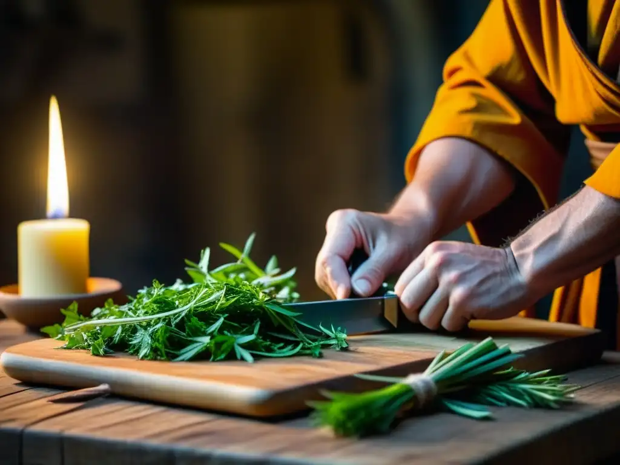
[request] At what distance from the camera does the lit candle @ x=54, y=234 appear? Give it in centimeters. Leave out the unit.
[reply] 107.0
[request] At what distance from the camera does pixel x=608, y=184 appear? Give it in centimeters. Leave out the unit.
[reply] 94.4
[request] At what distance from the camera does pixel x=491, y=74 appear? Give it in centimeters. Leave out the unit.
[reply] 113.7
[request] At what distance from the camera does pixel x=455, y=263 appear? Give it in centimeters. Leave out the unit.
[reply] 96.6
